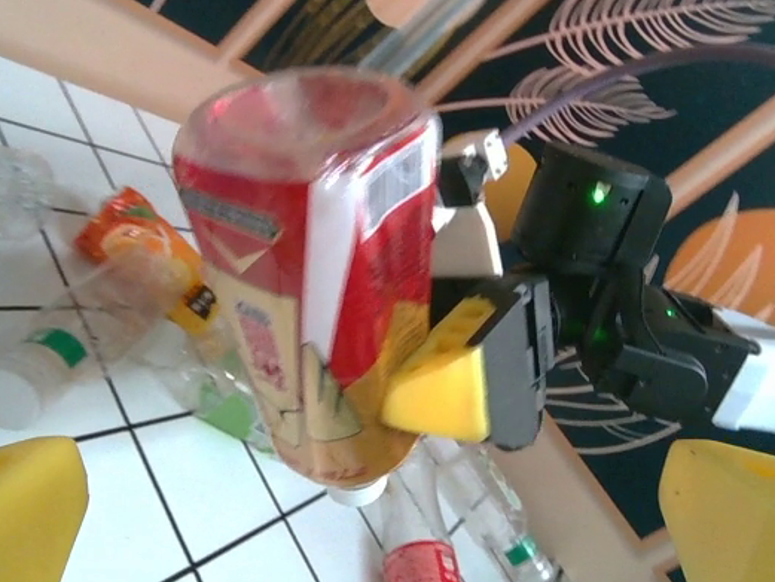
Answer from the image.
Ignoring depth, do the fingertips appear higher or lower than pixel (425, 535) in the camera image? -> Higher
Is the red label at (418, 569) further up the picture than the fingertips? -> No
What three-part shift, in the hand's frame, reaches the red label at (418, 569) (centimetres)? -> Right: 4.0 cm; down: 35.6 cm; forward: 23.4 cm
